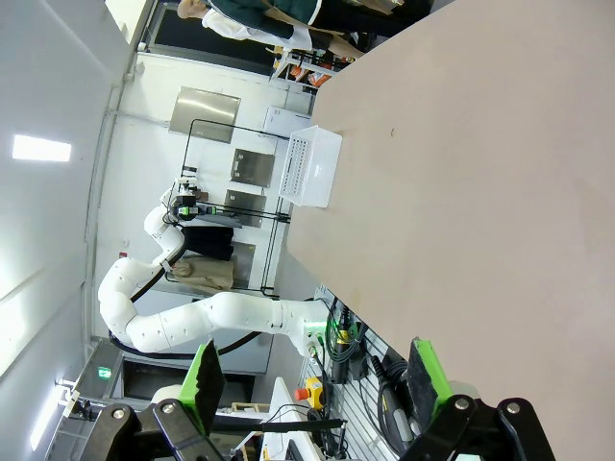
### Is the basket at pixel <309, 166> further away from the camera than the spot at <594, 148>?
Yes.

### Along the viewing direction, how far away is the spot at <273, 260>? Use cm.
444cm.

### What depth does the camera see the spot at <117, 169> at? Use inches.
140in.

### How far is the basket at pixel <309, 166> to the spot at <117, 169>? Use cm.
358cm.

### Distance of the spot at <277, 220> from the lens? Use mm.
4337mm.

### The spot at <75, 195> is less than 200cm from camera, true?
No.

